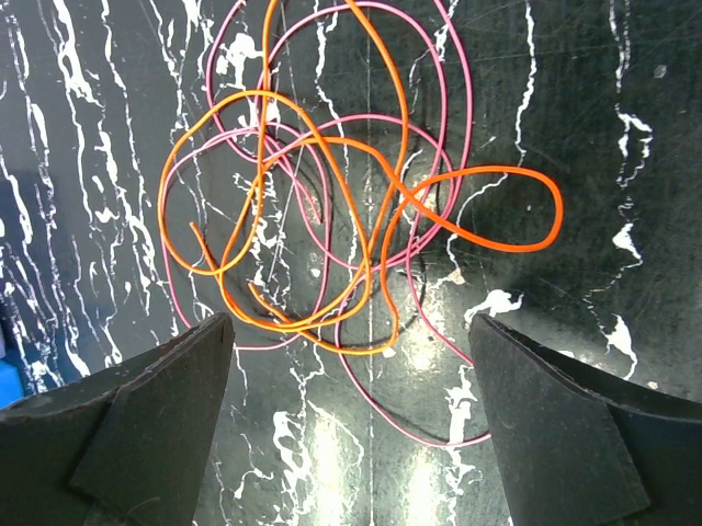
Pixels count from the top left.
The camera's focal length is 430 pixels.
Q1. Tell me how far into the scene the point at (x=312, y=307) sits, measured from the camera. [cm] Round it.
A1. About 21 cm from the camera.

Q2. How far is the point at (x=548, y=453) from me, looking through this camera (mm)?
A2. The camera is 90 mm from the point at (x=548, y=453).

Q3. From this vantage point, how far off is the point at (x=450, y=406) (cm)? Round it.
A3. Roughly 19 cm from the viewpoint.

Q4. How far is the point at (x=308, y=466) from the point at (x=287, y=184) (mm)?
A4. Best guess: 158 mm.

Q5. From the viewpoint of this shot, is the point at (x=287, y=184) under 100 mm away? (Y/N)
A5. N

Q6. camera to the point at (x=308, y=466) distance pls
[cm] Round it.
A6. 24 cm from the camera.

